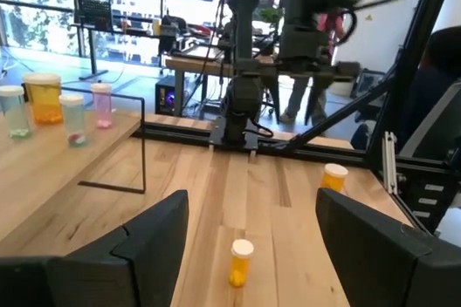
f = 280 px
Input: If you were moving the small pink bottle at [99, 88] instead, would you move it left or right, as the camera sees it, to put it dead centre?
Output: right
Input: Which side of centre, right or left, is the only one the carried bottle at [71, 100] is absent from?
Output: right
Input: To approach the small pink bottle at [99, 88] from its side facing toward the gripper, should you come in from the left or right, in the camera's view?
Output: right
